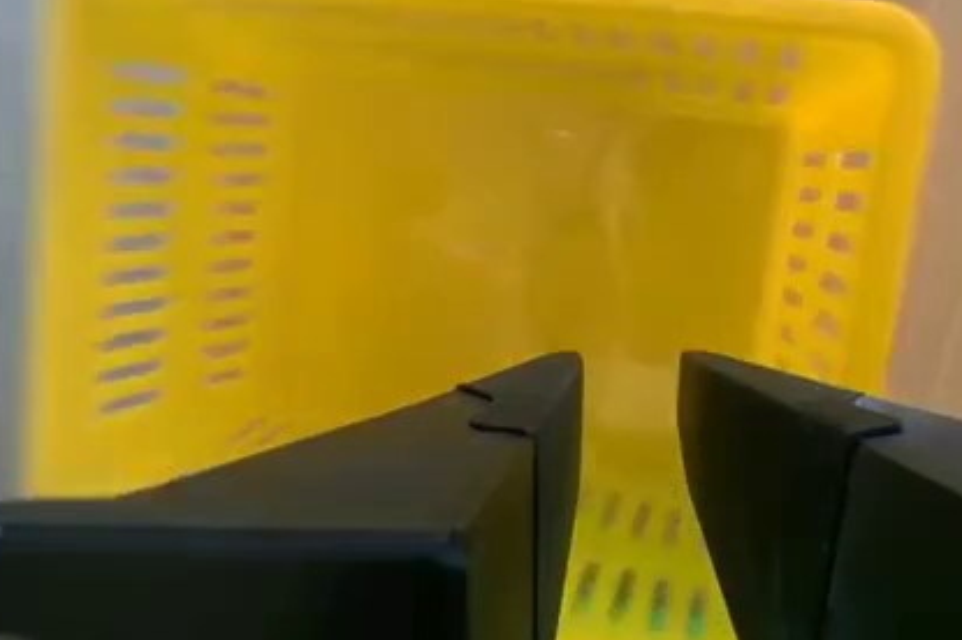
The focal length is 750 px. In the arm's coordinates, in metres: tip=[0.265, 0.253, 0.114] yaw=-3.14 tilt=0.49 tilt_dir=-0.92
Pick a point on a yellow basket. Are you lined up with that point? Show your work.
Yellow basket: pixel (469, 182)
Spot straight below the gripper: (633, 386)
Offset right in the image ≈ -0.067 m
Offset up in the image ≈ 0.044 m
Image right, in the arm's axes = (cos(yaw), sin(yaw)) = (cos(-3.14), sin(-3.14)) = (-1.000, -0.002)
Image up, in the arm's axes = (-sin(yaw), cos(yaw)) = (0.002, -1.000)
Move = offset right × image right + offset up × image up = -0.067 × (-1.000, -0.002) + 0.044 × (0.002, -1.000) = (0.067, -0.044) m
Target = tip + move = (0.265, 0.253) + (0.067, -0.044) = (0.332, 0.209) m
Distance to move = √(0.067² + (-0.044)²) = 0.080 m
Lined up (within 0.02 m)? 0.080 ≥ 0.02, so no
